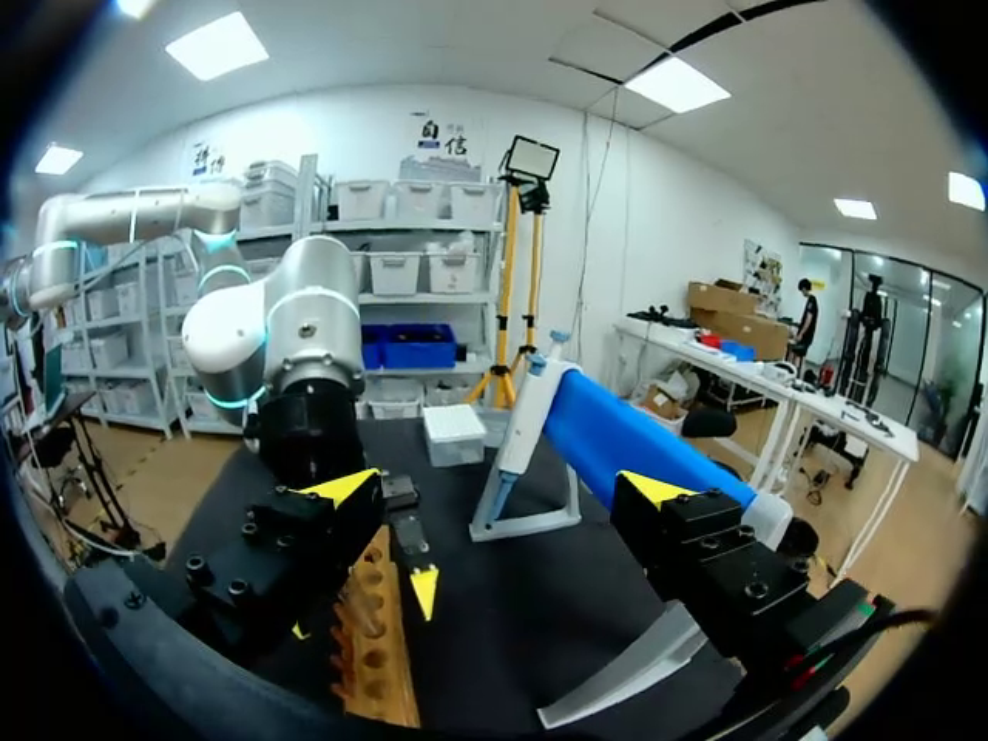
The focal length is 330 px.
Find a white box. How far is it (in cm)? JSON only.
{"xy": [454, 428], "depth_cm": 59.3}
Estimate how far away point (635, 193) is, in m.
2.496
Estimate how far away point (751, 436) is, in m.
2.156
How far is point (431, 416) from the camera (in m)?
0.630
